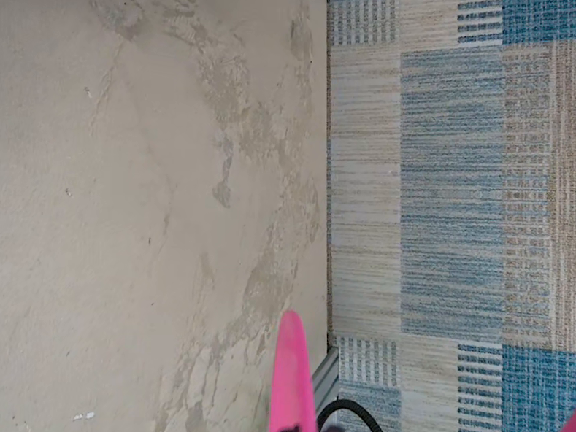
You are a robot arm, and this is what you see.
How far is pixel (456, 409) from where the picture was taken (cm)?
74.3
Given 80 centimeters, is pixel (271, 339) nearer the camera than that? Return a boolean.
True
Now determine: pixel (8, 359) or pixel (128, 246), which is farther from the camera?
pixel (128, 246)
